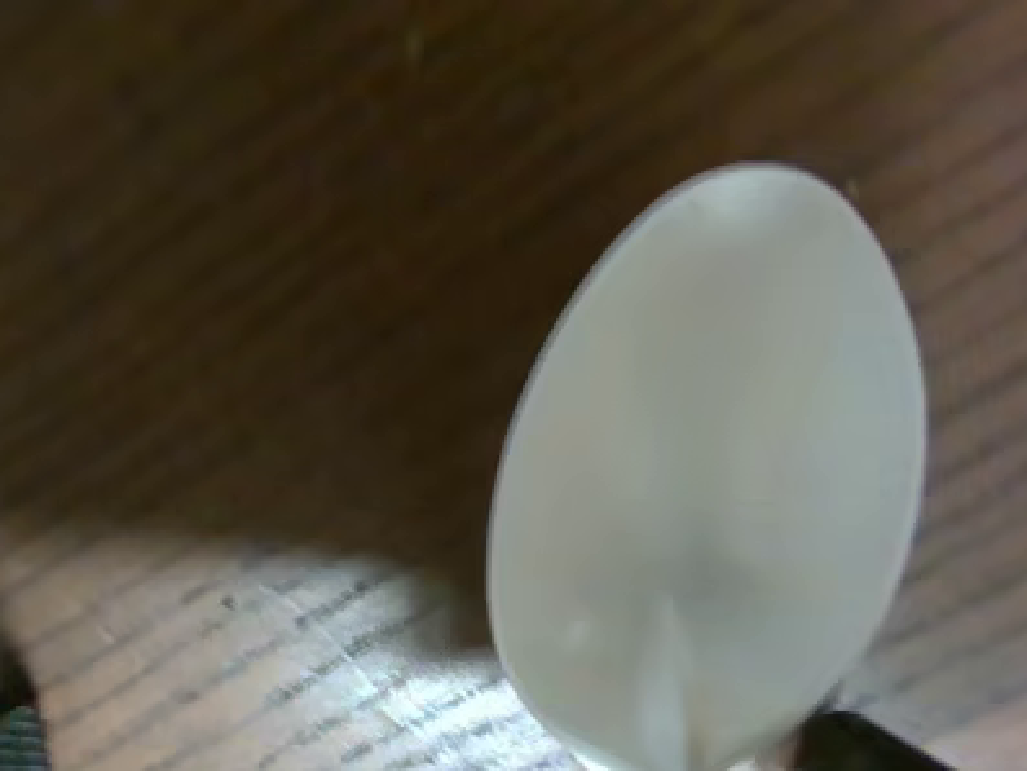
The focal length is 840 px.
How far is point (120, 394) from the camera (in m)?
0.081
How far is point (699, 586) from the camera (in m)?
0.087
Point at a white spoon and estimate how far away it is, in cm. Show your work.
Location: (715, 464)
Endpoints: (554, 731), (871, 233)
Apparent size = sqrt((871 - 554)^2 + (731 - 233)^2) = 590 px
Actual size ≈ 5.9 cm
Depth = focal length * actual size / apparent size = 840 * 5.9 / 590 = 8.4 cm
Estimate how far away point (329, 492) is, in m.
0.085
